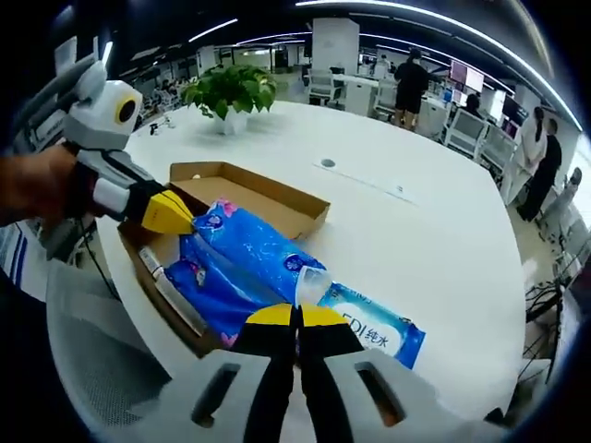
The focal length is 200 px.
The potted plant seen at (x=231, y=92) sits 55.8 centimeters from the camera.
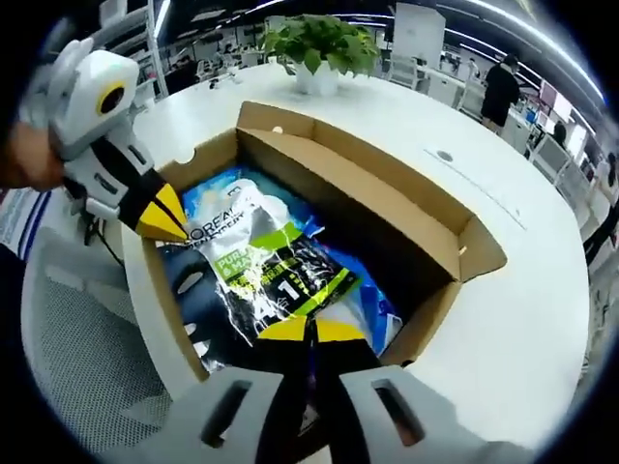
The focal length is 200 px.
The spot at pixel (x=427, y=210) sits 24.3 centimeters from the camera.
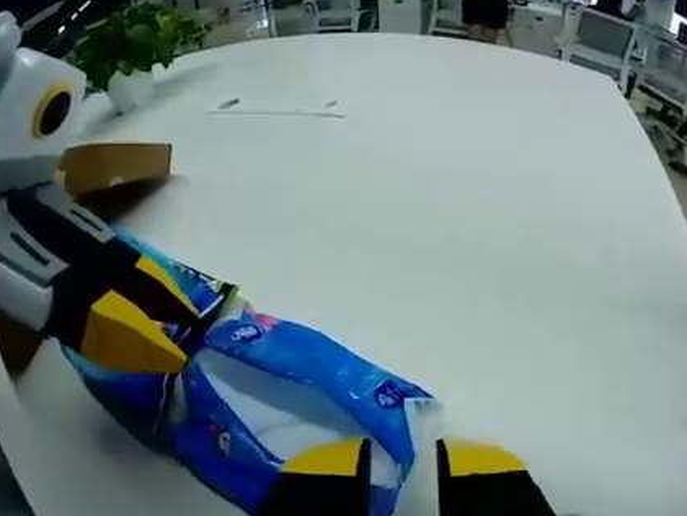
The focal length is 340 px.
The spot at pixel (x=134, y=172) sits 33.9 centimeters from the camera.
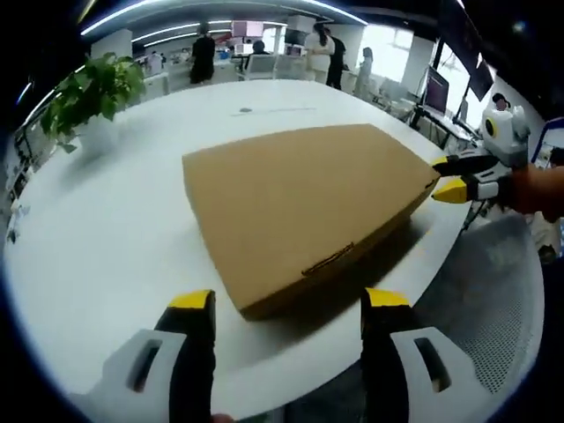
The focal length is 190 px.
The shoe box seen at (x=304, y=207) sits 14.0 centimeters from the camera.
